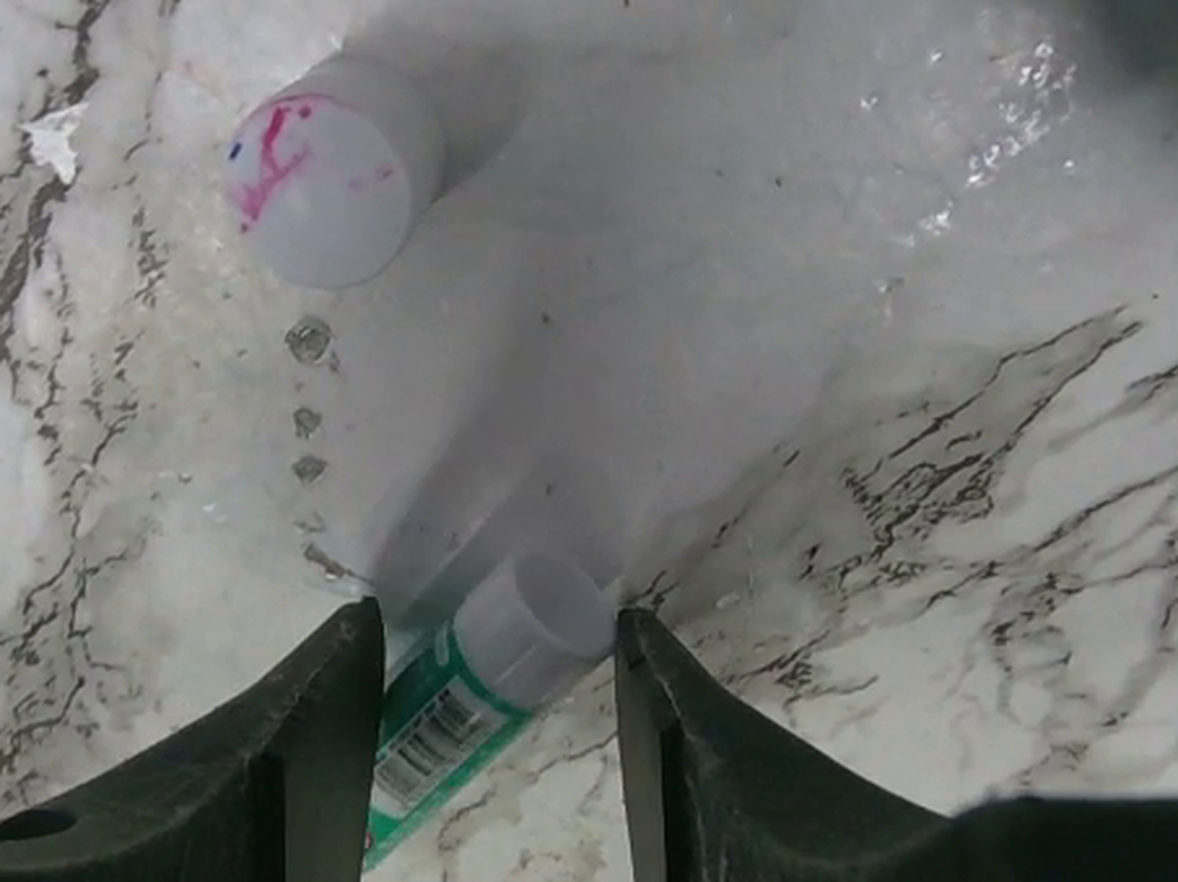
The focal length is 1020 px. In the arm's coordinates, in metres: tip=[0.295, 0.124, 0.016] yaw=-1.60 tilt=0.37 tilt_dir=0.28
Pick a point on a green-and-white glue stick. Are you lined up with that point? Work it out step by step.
Green-and-white glue stick: pixel (528, 631)
Where the gripper would land: (499, 636)
Error right in the picture ≈ 0.006 m
Error up in the picture ≈ 0.008 m
Picture right, in the arm's axes = (cos(yaw), sin(yaw)) = (cos(-1.60), sin(-1.60)) = (-0.029, -1.000)
Picture up, in the arm's axes = (-sin(yaw), cos(yaw)) = (1.000, -0.029)
Move = error right * picture right + error up * picture up = 0.006 * (-0.029, -1.000) + 0.008 * (1.000, -0.029) = (0.008, -0.006) m
New position = tip + move = (0.295, 0.124) + (0.008, -0.006) = (0.303, 0.118) m
Length of the move = sqrt(0.008^2 + (-0.006)^2) = 0.010 m
Lined up (within 0.02 m)? 0.010 < 0.02, so yes
